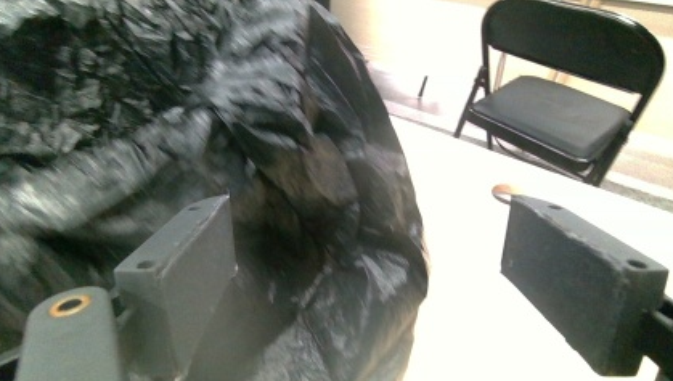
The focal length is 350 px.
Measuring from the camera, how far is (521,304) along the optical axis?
0.363 m

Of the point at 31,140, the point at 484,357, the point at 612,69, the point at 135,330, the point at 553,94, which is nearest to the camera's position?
the point at 135,330

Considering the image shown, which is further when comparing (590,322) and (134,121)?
(134,121)

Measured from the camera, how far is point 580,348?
72mm

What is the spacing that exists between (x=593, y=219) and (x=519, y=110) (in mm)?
764

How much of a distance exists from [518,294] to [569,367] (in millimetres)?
76

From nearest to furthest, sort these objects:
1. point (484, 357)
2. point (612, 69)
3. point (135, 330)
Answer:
point (135, 330), point (484, 357), point (612, 69)

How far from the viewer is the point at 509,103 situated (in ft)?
3.746

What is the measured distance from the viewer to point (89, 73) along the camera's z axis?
251 mm

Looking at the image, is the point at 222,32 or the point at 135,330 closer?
the point at 135,330

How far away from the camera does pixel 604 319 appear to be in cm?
6.6

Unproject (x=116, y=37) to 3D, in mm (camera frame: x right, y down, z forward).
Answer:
(-157, -109, 247)

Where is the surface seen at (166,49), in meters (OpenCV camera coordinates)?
(-0.123, -0.102, 0.251)

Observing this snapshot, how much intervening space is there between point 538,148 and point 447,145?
61.3 centimetres

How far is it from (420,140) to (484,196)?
0.150 meters

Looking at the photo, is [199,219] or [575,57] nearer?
[199,219]

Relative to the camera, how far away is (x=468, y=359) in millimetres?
323

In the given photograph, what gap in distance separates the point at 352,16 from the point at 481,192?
5.148 feet

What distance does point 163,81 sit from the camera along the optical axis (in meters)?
0.263

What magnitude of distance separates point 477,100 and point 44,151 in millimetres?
1188

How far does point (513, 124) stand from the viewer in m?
1.057

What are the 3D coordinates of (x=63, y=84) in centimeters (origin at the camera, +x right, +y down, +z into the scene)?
(-19.4, -7.5, 24.6)

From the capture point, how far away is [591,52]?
0.825 metres
